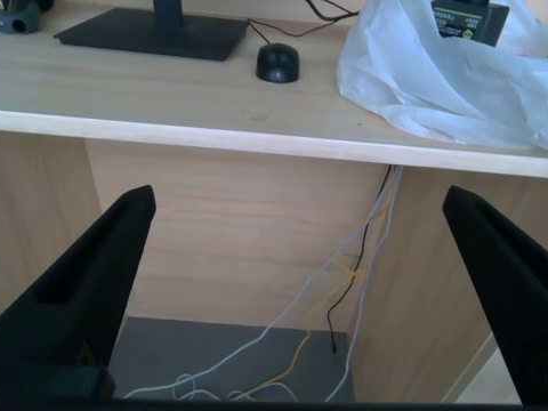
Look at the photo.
From the viewpoint of this photo, the spot at 7,226 is 616 millimeters away.
Going straight from the spot at 363,126 to the spot at 7,226 covers 606 millimeters.
Relative to the spot at 125,204, the spot at 363,126 is further back by 221 millimeters.
Between the spot at 125,204 and the spot at 239,167, the distance is 728 millimeters.
The camera is separated from the spot at 523,69 by 246 millimeters.
A straight line from the spot at 167,289 to the spot at 11,270 would be 503 millimeters long.
The scene depth at the spot at 11,270 is 644 millimeters.
